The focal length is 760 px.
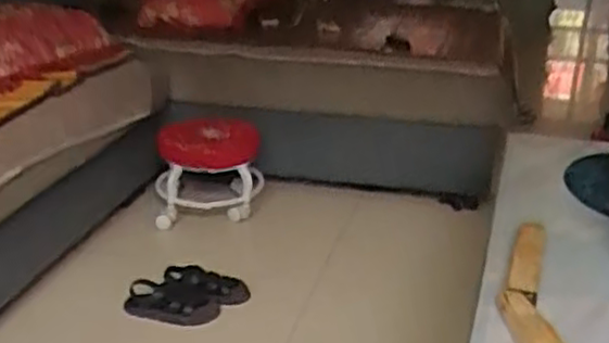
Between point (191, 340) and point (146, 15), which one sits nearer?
point (191, 340)

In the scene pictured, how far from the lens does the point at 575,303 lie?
3.421 feet

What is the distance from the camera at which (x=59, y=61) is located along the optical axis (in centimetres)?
205.1

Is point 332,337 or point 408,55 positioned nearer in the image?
point 332,337

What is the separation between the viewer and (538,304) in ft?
3.363

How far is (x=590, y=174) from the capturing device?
1542 millimetres

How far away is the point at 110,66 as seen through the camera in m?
1.971

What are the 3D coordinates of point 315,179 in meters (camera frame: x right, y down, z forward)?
(0.034, 0.026, 2.390)

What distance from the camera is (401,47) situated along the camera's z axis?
2.318m

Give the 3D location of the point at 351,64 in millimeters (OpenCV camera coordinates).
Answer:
(143, -327, 2366)

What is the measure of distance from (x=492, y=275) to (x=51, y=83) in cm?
128.3

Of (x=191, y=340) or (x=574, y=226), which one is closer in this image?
(x=574, y=226)

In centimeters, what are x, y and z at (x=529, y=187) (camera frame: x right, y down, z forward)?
(42.2, 3.0, 144.4)

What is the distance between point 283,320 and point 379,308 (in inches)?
8.80

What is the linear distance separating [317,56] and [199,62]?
0.368m

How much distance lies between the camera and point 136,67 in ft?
6.756

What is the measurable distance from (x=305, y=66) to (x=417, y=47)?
0.346 metres

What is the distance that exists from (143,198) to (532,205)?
115.4 centimetres

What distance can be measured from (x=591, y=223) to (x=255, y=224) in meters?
1.031

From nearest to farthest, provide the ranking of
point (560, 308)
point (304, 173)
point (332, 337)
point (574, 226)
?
point (560, 308), point (574, 226), point (332, 337), point (304, 173)

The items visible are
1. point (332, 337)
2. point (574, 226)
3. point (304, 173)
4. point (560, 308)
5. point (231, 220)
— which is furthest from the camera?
point (304, 173)

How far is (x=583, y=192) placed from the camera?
4.811 feet

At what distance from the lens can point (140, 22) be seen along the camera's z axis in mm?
2209
